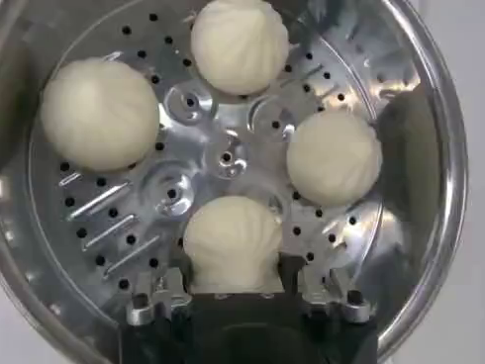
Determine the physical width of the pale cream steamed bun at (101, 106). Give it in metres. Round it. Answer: 0.07
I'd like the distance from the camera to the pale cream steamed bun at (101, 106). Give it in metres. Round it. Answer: 0.19
